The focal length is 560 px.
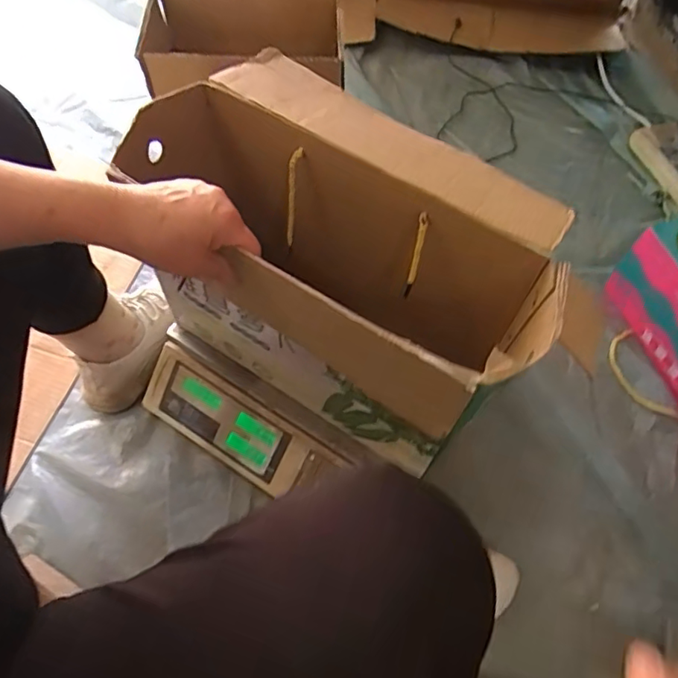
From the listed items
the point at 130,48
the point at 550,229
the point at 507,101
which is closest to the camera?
the point at 550,229

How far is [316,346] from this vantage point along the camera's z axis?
47.5 centimetres

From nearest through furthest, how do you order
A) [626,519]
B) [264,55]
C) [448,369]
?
[448,369] → [264,55] → [626,519]

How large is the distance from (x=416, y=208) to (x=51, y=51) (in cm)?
124.6

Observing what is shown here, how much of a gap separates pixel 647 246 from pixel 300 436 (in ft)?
1.74

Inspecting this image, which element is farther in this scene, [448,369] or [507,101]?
[507,101]

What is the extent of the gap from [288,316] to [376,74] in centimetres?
82.3

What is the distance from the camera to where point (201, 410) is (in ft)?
2.33

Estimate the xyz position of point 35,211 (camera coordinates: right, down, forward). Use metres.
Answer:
(-0.196, -0.082, 0.361)

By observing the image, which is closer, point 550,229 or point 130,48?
point 550,229

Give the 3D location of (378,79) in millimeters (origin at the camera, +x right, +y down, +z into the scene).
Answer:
(79, -512, 1105)

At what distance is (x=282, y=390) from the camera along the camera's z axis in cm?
64.3

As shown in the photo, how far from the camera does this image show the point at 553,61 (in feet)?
3.67

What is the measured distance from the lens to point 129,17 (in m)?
1.20

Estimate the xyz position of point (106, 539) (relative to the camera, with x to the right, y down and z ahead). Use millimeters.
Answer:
(-284, 244, 683)

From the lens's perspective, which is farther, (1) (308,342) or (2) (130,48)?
(2) (130,48)

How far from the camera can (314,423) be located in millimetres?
646

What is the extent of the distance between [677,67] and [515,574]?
3.268ft

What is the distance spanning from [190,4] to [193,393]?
1.874 feet

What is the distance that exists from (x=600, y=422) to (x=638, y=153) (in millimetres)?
541

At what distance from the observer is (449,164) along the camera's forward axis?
50.6 cm

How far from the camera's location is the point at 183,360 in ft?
2.30

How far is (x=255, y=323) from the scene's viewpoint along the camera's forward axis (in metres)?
0.54
